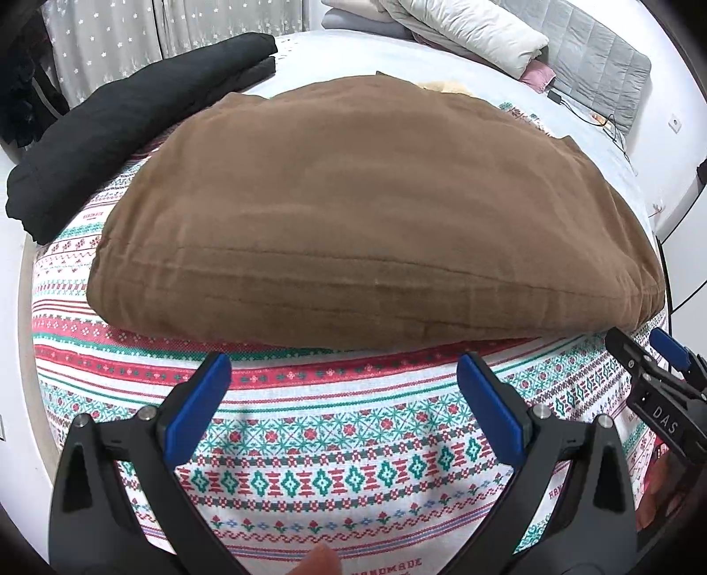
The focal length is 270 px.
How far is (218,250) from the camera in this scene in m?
0.142

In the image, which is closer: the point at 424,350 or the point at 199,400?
the point at 199,400

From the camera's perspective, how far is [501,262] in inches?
5.87

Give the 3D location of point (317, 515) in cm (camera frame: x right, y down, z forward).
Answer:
(-1.5, 12.4, 11.6)

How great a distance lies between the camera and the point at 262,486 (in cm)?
12.4

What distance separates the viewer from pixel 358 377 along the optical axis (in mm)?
165

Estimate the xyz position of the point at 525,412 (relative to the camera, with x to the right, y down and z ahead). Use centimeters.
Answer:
(6.1, 4.0, 7.2)

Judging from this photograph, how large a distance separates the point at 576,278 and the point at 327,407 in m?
0.195

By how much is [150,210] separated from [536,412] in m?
0.247

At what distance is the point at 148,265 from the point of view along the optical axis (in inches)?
5.70

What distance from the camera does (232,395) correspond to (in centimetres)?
15.2

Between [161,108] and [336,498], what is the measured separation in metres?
0.506

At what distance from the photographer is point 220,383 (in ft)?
0.338

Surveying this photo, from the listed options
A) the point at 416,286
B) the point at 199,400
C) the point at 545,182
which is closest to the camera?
the point at 199,400

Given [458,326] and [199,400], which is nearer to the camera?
[199,400]

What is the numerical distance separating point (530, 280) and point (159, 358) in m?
0.246

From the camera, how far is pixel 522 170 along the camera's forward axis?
19.6cm

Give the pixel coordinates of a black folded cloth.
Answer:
(133, 133)
